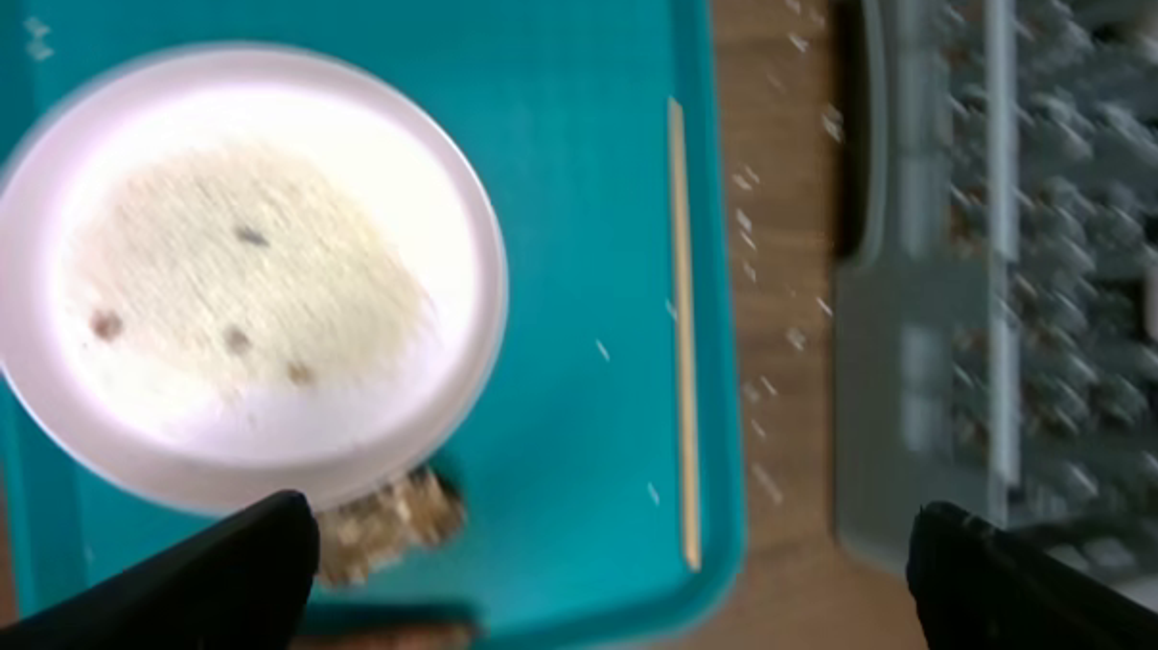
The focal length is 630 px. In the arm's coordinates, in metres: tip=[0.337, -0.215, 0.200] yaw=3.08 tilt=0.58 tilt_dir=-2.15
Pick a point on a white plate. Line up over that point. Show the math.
White plate: pixel (202, 445)
Where the gripper would land: (477, 394)
Gap right in the picture ~ -0.112 m
Gap up in the picture ~ -0.019 m
Picture right, in the arm's axes = (cos(yaw), sin(yaw)) = (cos(3.08), sin(3.08)) = (-0.998, 0.062)
Picture up, in the arm's axes = (-sin(yaw), cos(yaw)) = (-0.062, -0.998)
Move = gap right * picture right + gap up * picture up = -0.112 * (-0.998, 0.062) + (-0.019) * (-0.062, -0.998) = (0.113, 0.012) m
Goal = tip + move = (0.337, -0.215) + (0.113, 0.012) = (0.450, -0.203) m
Distance to move = sqrt(0.113**2 + 0.012**2) = 0.114 m
Lined up to begin with (within 0.02 m)? 0.114 >= 0.02, so no
